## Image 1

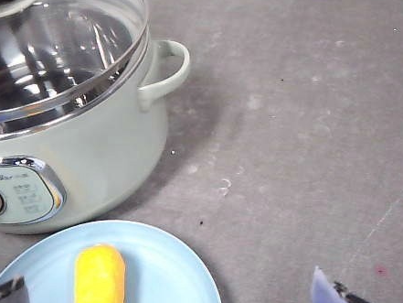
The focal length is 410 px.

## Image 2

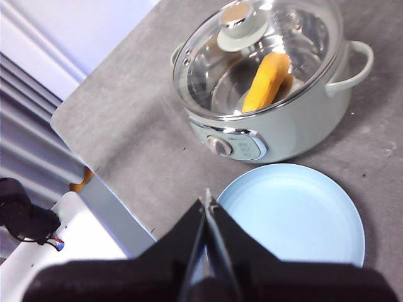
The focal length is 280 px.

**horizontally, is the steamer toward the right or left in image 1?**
left

